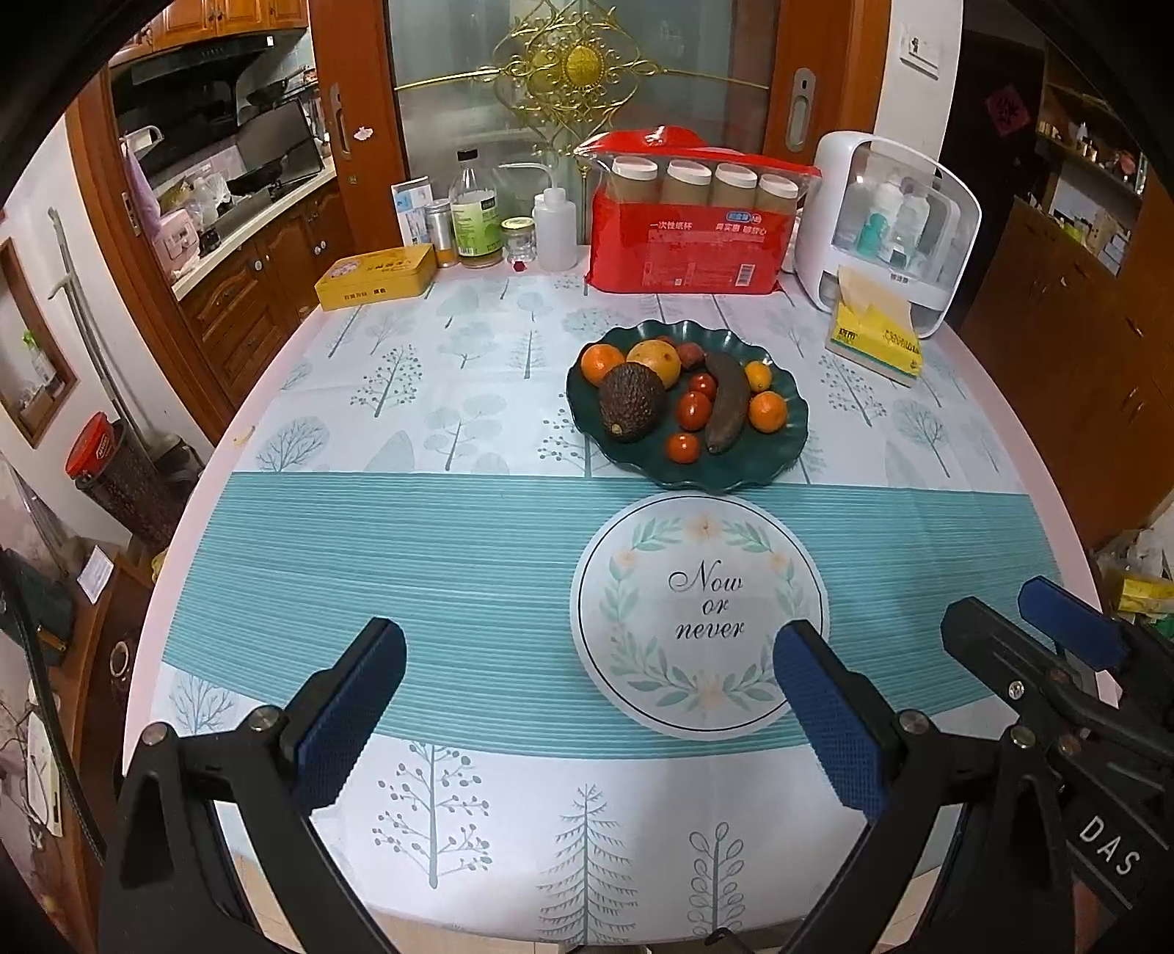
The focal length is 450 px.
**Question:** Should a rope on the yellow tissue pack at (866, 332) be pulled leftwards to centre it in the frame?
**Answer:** Yes

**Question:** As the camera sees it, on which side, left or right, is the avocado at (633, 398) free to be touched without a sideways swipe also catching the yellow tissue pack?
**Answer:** Left

